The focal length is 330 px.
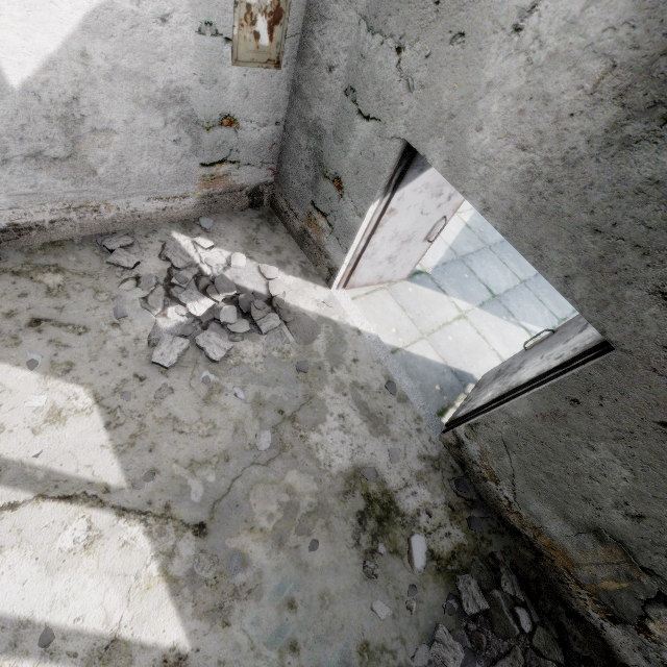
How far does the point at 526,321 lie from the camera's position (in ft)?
19.5

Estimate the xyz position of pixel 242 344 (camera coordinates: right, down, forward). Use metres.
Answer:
(-1.06, 0.13, 3.88)

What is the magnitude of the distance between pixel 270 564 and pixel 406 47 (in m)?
4.45

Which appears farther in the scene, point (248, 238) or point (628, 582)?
point (248, 238)

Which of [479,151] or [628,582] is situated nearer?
[479,151]

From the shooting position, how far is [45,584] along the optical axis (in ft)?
7.91

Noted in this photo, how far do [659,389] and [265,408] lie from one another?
10.5ft

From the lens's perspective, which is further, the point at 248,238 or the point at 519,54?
the point at 248,238

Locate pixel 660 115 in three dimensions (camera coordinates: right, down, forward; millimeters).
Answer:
(1720, -1150, 1756)

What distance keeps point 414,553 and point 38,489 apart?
334 cm

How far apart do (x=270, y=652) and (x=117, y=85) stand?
4970mm

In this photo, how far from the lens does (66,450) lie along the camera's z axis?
2854 millimetres

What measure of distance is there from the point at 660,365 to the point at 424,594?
2.74 m

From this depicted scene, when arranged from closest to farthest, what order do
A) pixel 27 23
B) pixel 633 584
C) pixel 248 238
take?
1. pixel 27 23
2. pixel 633 584
3. pixel 248 238

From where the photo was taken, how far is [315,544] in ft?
9.97

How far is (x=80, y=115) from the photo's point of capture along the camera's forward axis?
305 cm

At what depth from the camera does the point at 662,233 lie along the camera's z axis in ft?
6.24

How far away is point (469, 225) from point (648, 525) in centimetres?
591

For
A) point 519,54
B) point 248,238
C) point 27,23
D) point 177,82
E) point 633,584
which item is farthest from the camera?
point 248,238

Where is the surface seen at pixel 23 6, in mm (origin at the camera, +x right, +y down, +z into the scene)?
(-2212, -2331, 2379)

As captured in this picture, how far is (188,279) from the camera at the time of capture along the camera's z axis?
158 inches

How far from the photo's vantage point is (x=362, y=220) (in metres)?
3.77

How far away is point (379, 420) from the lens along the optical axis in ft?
12.8
